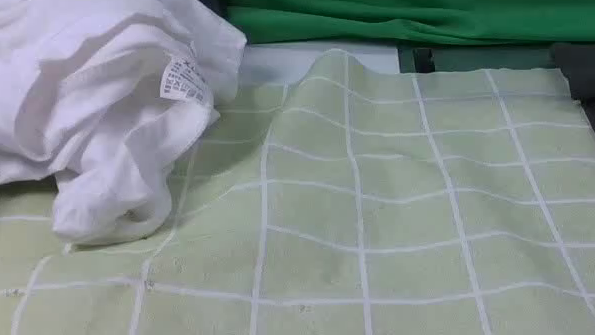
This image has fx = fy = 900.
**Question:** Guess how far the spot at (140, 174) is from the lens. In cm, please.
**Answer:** 42.4 centimeters.

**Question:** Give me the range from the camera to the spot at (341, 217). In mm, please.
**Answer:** 431 millimeters.

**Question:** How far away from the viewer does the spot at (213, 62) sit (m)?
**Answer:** 0.507 meters.

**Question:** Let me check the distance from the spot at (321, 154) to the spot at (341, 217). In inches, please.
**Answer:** 2.2 inches.

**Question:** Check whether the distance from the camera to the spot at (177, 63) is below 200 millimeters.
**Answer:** No.

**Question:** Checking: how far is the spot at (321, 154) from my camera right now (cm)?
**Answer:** 47.7 centimeters.

